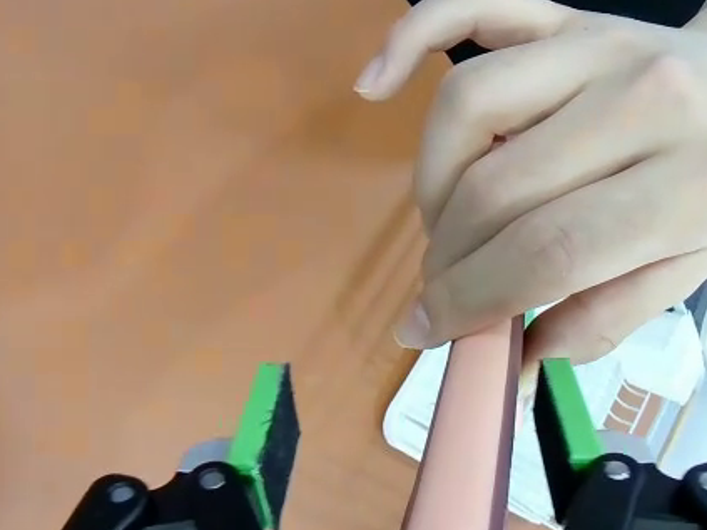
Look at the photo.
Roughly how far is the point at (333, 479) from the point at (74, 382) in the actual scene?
26.3 cm

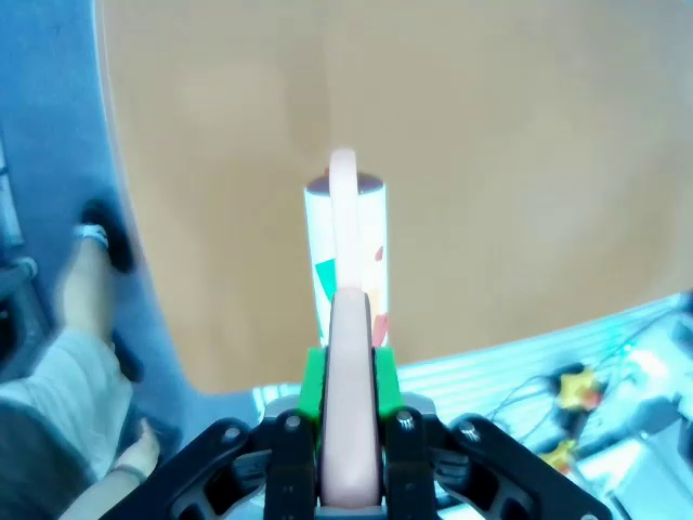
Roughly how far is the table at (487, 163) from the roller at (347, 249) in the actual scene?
35.4 cm

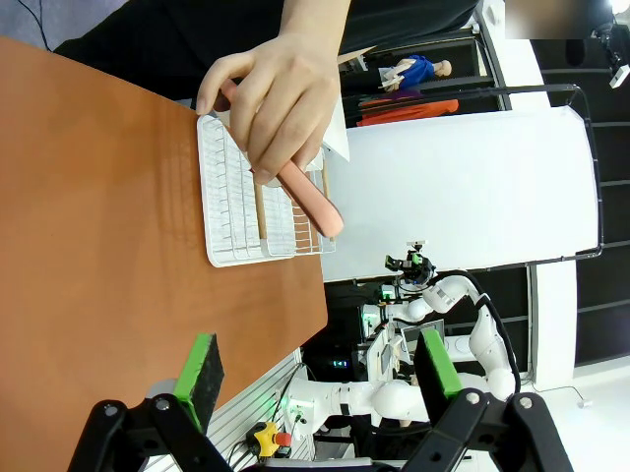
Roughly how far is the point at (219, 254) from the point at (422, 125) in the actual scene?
151.5 cm

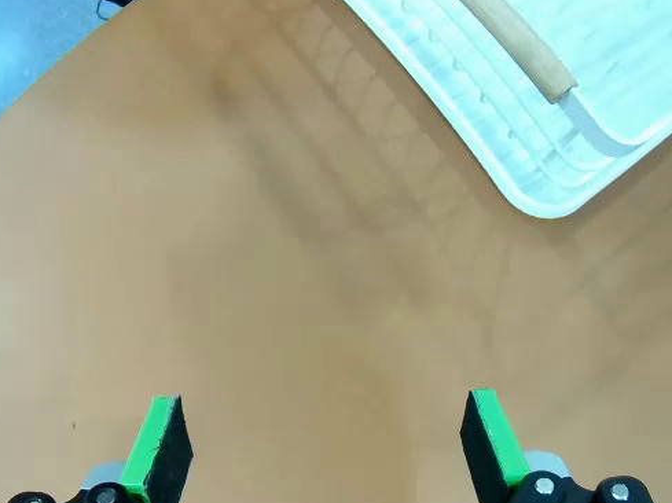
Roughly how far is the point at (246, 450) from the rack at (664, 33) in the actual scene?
42.0 cm

